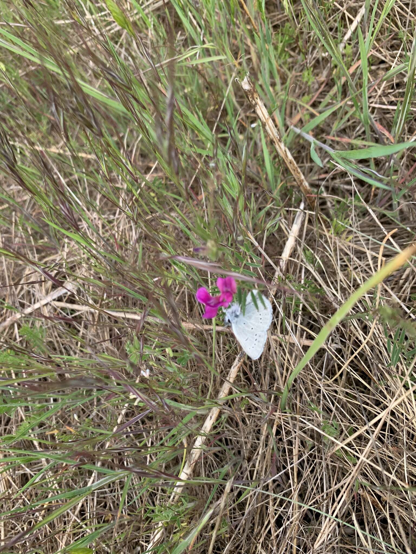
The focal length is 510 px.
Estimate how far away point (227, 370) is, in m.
0.187
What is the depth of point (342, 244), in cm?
18.7
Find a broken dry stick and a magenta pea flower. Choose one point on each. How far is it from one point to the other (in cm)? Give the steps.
Broken dry stick: pixel (276, 139), depth ≈ 17.8 cm
Magenta pea flower: pixel (219, 299), depth ≈ 13.6 cm
Difference across the image ≈ 5.8 cm
Depth difference = 17.8 − 13.6 = 4.2 cm
Straight-line distance = √(difference across the image² + depth difference²) = √(5.8² + 4.2²) = 7.2 cm
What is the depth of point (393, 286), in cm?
18.1
